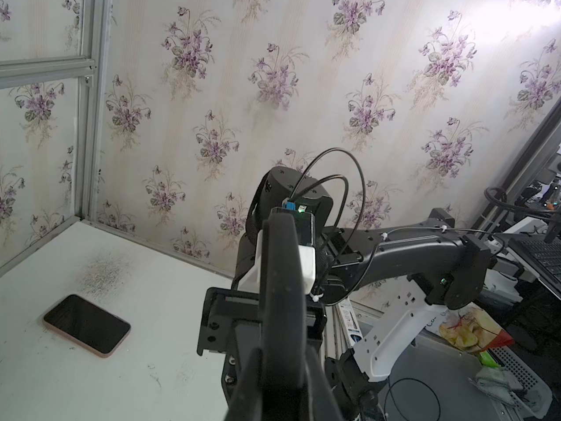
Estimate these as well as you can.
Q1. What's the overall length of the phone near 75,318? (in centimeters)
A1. 15.1

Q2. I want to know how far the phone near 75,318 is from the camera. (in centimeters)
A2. 58.7

